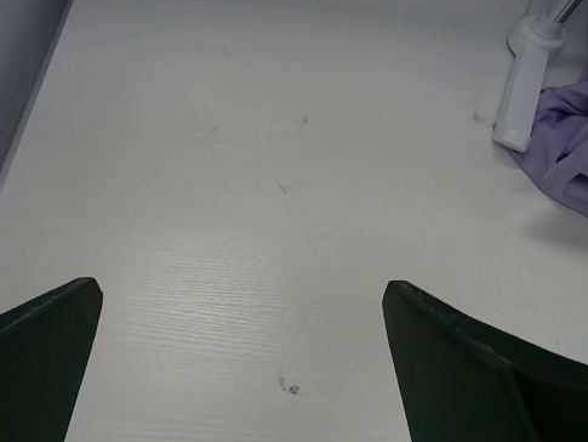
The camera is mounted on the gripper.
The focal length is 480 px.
In this picture, how far from the camera is point (512, 66)? Round it.
The depth is 58 centimetres.
Point (281, 419) — depth? Round it.
I'd estimate 36 centimetres.
Is it more than 40 centimetres from the camera to point (213, 68)? Write 1 for yes and 0 for no.
1
Depth difference? point (142, 153) vs. point (171, 328). Round it.
It's 8 centimetres farther away.
I want to know how far point (281, 419) is from point (58, 107). Round it.
~38 centimetres
Please report the distance between the lens and point (58, 107). Round it.
I'd say 48 centimetres.
Find out if point (450, 158) is farther than 20 centimetres from the camera
Write 1 for yes and 0 for no.
1
